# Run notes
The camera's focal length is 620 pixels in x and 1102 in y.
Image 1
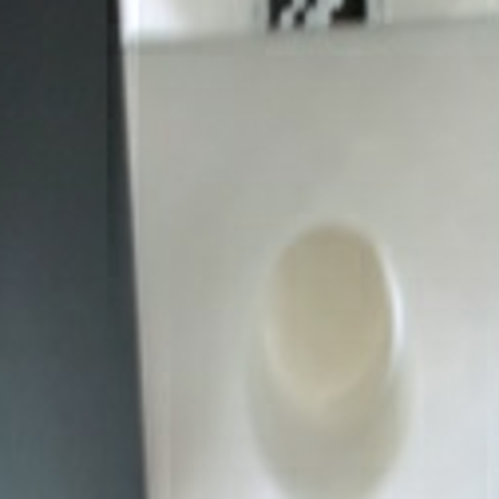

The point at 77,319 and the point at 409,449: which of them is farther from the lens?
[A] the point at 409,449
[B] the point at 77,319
B
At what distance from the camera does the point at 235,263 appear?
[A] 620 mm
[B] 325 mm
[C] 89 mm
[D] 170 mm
C
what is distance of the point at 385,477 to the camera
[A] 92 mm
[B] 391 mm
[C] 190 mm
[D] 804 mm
A
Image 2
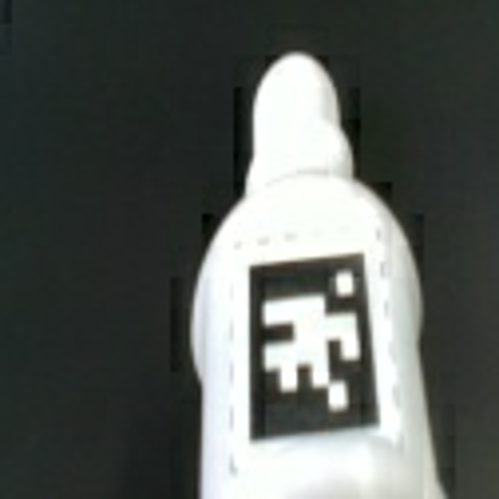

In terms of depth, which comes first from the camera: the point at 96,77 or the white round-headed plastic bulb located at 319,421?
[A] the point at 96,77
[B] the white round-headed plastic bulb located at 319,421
B
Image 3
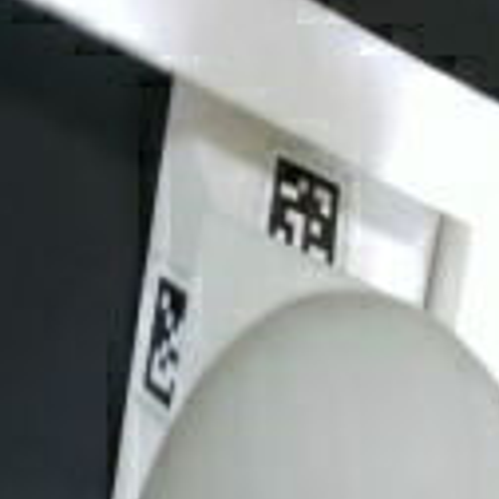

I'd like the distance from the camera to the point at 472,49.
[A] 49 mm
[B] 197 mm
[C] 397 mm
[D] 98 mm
B
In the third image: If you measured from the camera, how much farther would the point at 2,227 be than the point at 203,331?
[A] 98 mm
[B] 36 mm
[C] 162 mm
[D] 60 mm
D
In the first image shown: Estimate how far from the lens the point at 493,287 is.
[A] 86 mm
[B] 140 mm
A
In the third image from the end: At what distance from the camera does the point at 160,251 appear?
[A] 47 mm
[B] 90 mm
B
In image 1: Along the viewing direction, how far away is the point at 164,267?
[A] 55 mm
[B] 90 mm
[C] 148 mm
B
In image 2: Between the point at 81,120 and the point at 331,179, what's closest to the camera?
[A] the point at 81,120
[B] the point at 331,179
B
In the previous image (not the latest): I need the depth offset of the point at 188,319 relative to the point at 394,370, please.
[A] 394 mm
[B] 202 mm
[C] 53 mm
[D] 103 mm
C
